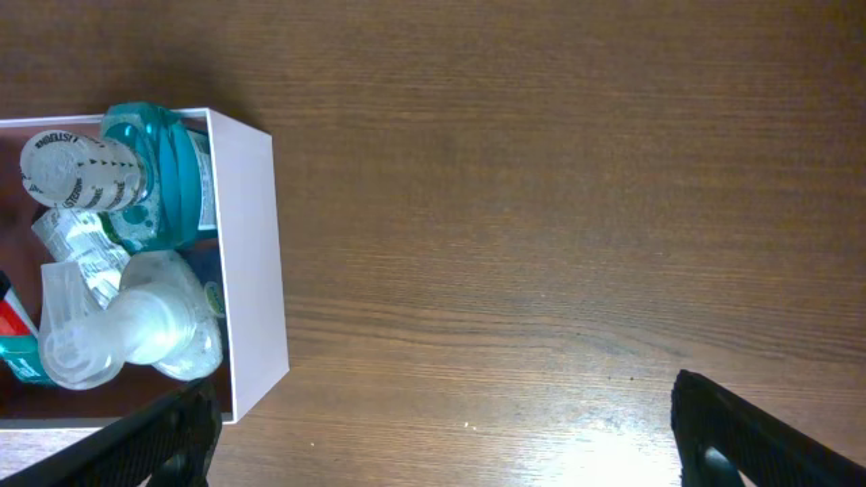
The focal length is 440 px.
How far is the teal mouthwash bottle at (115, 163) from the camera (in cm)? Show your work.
Physical span: about 6.8 cm
Endpoints: (110, 109), (124, 246)
Apparent span = sqrt((124 - 110)^2 + (246 - 109)^2) = 138 px
Depth = focal length * physical span / apparent span = 440 * 6.8 / 138 = 21.7 cm
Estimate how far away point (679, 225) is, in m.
0.338
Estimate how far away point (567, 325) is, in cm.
34.7
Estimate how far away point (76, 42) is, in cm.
34.6
